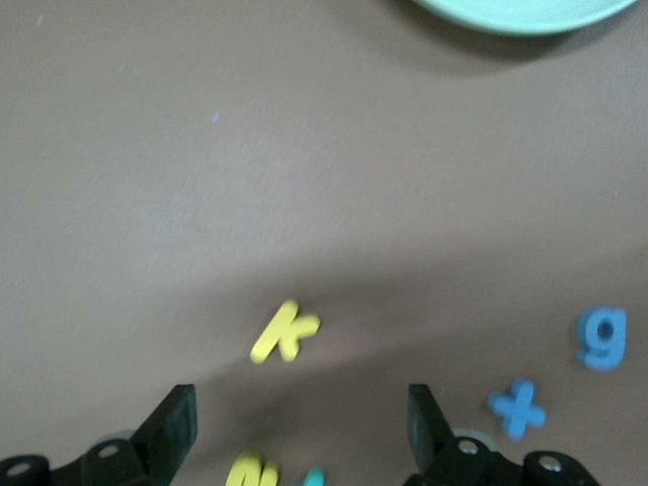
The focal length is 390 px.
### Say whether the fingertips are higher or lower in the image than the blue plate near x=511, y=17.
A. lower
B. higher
A. lower

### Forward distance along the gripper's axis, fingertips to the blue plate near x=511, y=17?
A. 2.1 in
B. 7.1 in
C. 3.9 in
A. 2.1 in

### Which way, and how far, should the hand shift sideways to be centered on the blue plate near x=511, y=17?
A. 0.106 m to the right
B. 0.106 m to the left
A. 0.106 m to the right

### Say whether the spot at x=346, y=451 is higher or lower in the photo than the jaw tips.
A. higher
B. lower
B. lower

